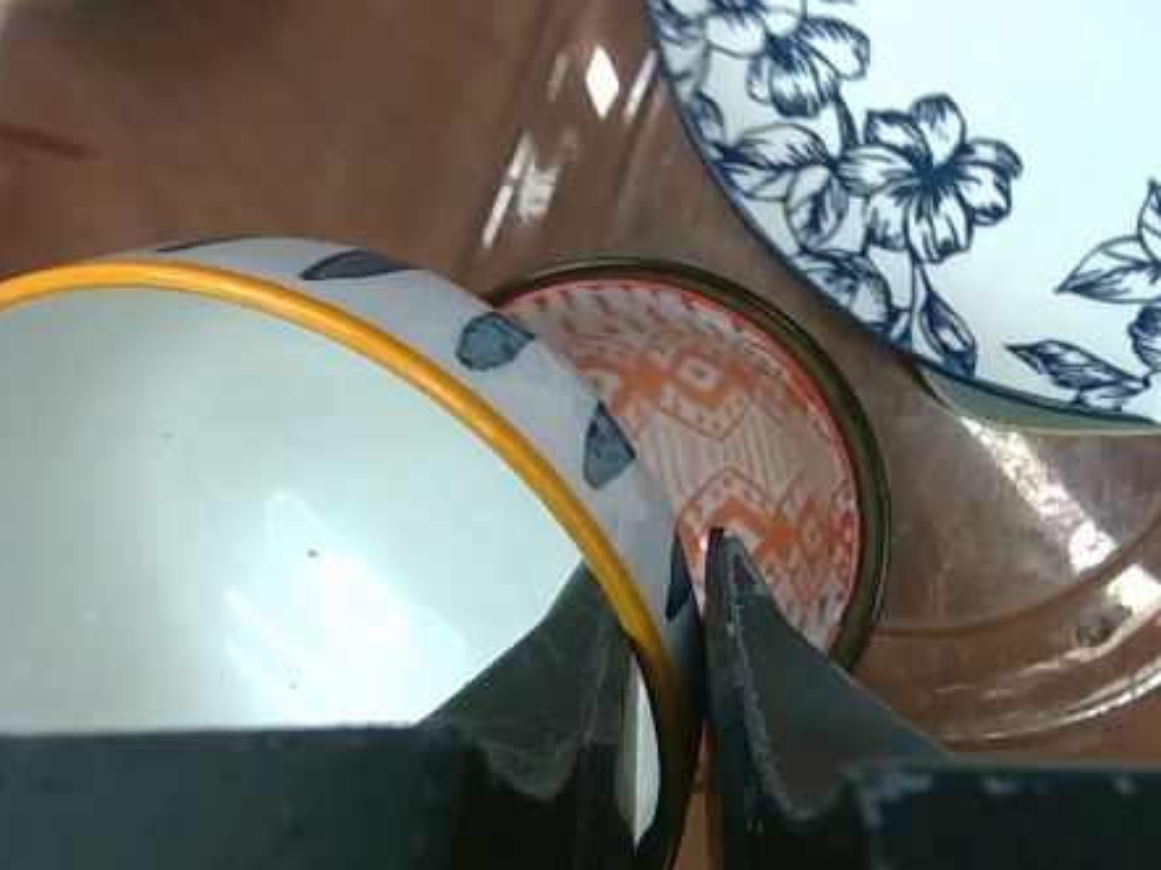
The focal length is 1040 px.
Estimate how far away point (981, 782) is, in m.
0.033
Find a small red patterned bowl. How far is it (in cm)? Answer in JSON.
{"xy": [745, 417], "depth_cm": 27.3}
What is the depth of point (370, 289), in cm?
11.6
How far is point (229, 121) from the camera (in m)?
0.329
